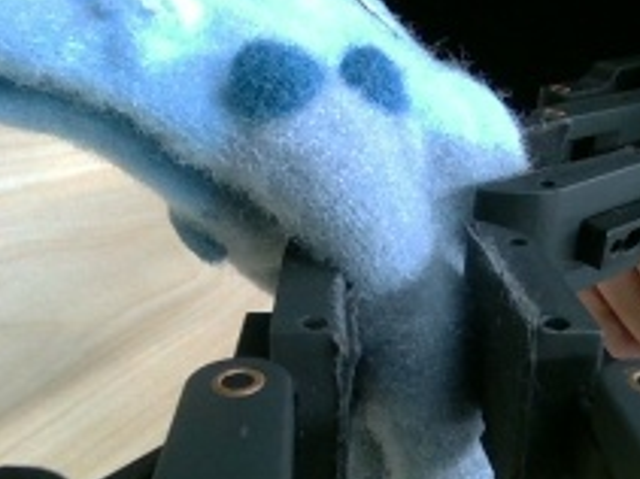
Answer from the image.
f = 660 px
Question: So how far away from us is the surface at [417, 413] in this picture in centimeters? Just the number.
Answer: 8.8

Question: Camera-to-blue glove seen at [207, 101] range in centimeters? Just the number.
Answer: 8.3

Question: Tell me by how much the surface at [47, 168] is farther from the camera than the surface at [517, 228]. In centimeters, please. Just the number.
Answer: 16.7

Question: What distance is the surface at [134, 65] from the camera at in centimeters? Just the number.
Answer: 8.1

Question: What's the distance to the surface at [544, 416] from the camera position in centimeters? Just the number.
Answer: 7.1

